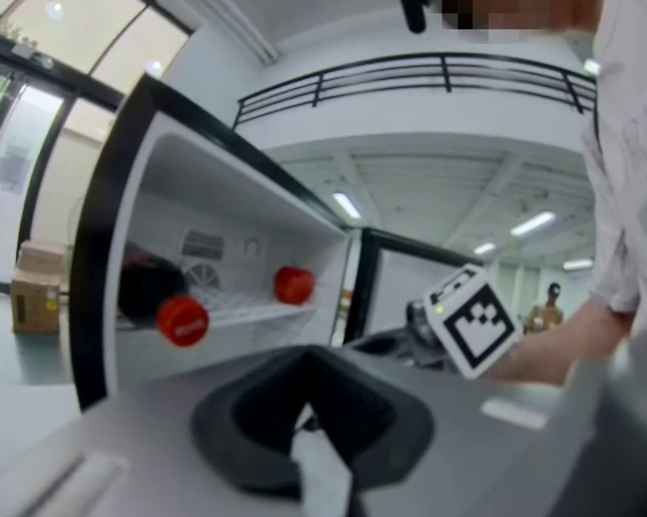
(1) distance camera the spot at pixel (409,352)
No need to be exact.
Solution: ~0.18 meters.
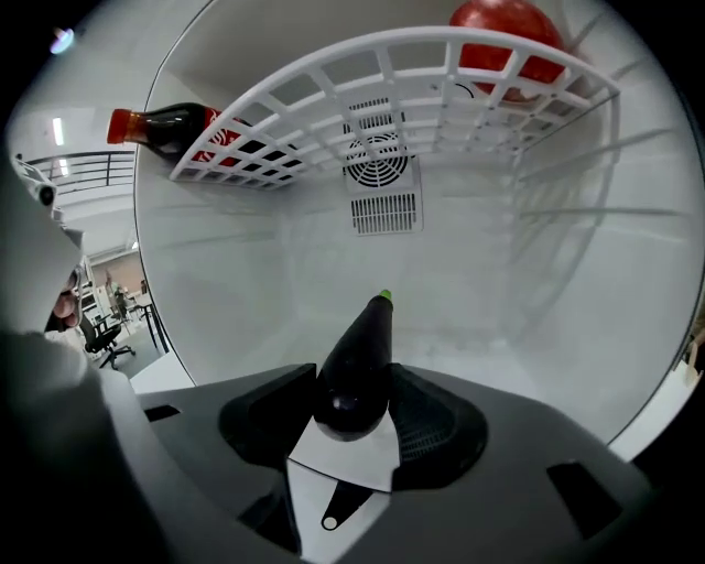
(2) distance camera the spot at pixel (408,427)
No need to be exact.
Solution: ~0.07 meters.
